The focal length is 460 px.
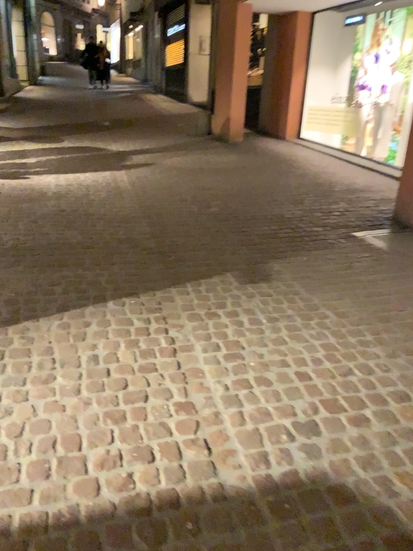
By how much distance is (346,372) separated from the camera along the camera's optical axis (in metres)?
2.28

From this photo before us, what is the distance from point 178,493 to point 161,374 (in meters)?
0.68

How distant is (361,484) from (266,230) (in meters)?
2.82

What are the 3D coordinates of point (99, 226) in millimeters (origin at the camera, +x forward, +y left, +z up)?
(4062, 947, 386)

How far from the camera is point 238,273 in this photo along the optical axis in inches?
130

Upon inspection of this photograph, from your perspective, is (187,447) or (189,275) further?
(189,275)

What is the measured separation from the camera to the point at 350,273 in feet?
11.2

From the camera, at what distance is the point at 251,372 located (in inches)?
88.1

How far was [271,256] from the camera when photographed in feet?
12.0

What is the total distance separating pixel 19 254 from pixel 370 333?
2.48 metres

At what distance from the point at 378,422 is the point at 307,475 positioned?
0.48 metres

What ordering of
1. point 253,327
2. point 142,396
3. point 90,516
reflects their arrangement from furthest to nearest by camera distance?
point 253,327 > point 142,396 > point 90,516

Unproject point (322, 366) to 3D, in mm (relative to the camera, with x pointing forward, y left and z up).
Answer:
(2318, -593, -488)

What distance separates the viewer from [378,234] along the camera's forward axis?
4.27 m

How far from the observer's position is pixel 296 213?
4.79 m

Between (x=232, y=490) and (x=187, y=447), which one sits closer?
(x=232, y=490)

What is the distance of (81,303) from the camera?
276 cm

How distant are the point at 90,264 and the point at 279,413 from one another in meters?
1.86

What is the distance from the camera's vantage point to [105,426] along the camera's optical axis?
1.85 meters

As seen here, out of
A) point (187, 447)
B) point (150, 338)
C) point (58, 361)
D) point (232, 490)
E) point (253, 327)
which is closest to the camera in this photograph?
point (232, 490)

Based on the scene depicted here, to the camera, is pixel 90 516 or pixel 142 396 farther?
pixel 142 396

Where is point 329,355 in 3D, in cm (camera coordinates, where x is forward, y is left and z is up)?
(241, -65, -45)

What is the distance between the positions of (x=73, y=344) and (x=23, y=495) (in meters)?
0.91
